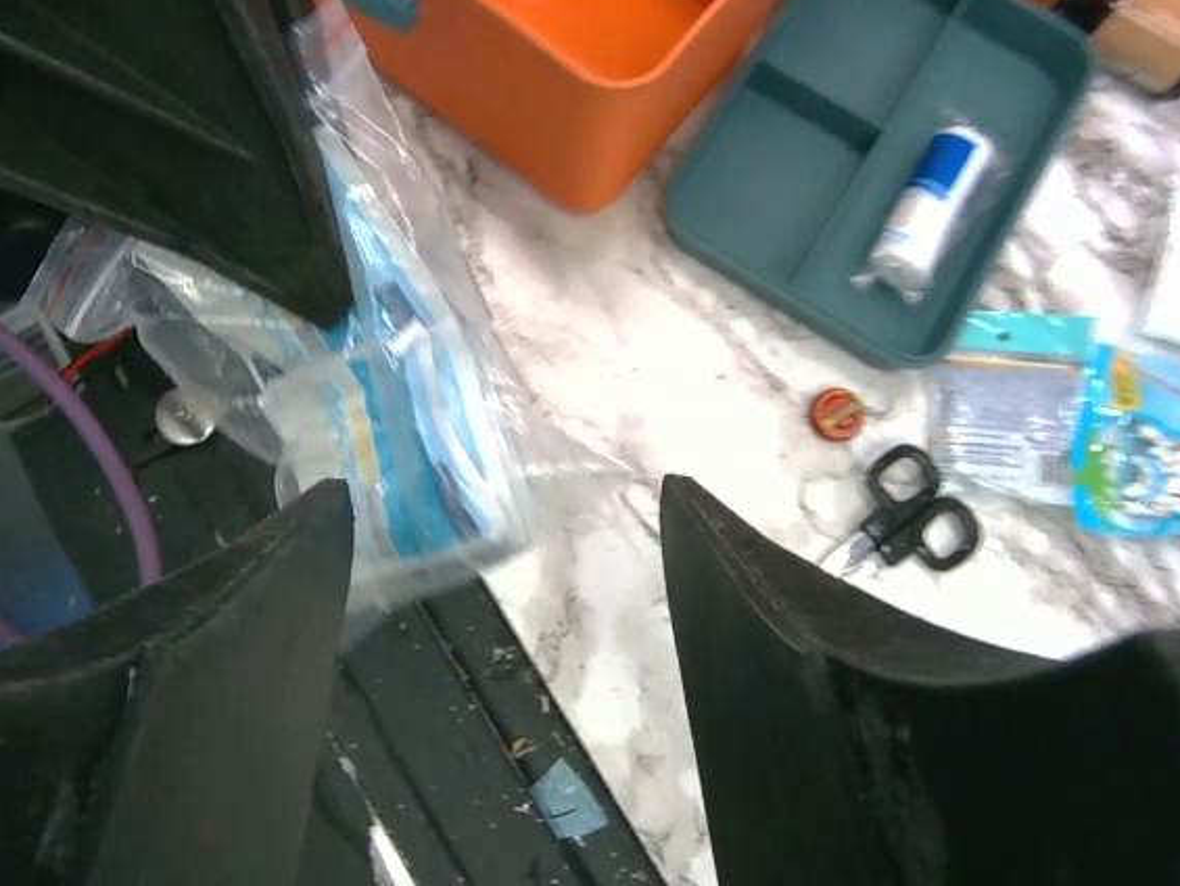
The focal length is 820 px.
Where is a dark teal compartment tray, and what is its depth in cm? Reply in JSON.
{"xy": [892, 49], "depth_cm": 44.9}
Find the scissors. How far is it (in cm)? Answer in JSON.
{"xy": [892, 531], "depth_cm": 38.3}
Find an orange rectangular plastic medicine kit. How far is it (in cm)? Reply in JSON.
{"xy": [567, 65], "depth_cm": 29.8}
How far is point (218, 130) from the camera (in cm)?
14.3
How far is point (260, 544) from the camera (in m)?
0.11
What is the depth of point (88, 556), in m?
0.37
